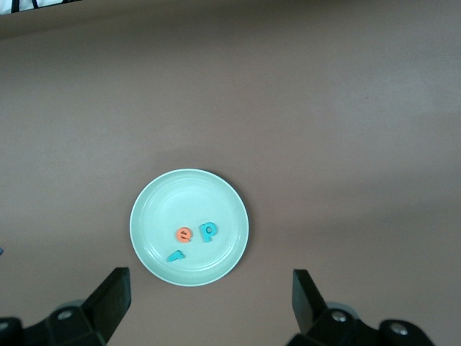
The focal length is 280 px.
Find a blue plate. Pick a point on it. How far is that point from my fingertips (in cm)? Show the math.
Where the fingertips would meet: pixel (213, 275), depth ≈ 16.4 cm
Blue plate: pixel (191, 198), depth ≈ 48.0 cm
Forward = object depth − fingertip depth = 48.0 − 16.4 = 31.6 cm
Right of the fingertips ≈ -6.0 cm
Down from the fingertips ≈ -1.8 cm
Straight-line distance = √(forward² + right² + down²) = √(31.6² + (-6.0)² + (-1.8)²) = 32.2 cm
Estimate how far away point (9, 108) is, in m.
0.486
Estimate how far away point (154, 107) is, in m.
0.478
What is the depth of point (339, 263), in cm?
48.6
